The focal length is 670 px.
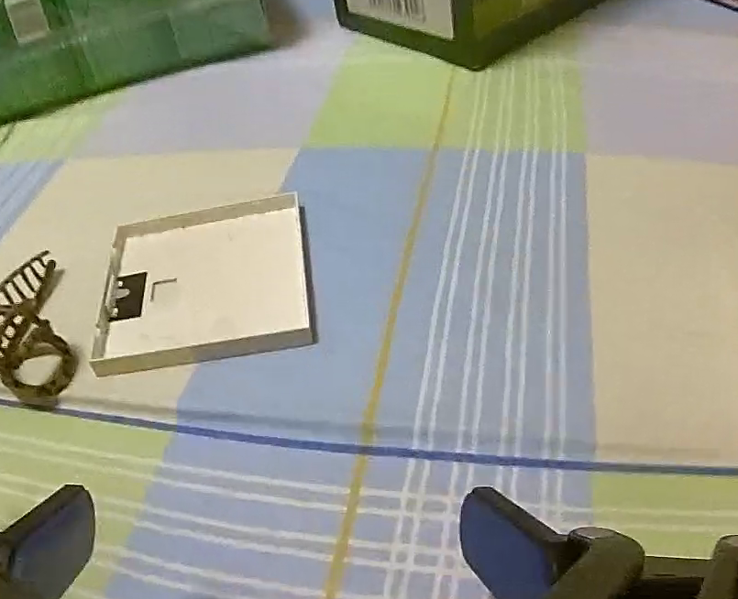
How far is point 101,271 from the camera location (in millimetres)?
301

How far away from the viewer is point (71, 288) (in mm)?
295

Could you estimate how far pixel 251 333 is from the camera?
0.253 m

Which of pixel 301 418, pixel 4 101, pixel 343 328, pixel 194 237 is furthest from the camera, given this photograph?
pixel 4 101

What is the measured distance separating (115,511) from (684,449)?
19.2 centimetres

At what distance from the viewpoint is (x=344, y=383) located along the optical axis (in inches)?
9.55

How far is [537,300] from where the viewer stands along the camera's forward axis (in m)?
0.262

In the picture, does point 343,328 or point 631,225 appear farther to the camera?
point 631,225

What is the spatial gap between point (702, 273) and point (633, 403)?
77 mm

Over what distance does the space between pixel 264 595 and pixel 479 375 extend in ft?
0.346

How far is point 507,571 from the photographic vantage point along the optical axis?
0.111 metres

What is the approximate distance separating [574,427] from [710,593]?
0.150 metres

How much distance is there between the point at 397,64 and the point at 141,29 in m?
0.167

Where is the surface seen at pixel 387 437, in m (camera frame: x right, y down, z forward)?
(0.007, 0.045, 0.225)

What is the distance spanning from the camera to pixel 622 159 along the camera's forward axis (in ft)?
1.055

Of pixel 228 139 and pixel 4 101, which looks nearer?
pixel 228 139

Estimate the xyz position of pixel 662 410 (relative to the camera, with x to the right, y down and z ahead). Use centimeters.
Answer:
(10.2, 3.7, 22.1)

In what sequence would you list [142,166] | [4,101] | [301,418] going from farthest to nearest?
1. [4,101]
2. [142,166]
3. [301,418]

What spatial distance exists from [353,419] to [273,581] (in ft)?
0.206

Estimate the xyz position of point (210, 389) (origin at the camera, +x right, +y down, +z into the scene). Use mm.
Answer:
(-58, 33, 246)

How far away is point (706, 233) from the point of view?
11.04 inches

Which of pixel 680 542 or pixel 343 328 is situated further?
pixel 343 328

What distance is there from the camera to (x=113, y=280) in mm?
289
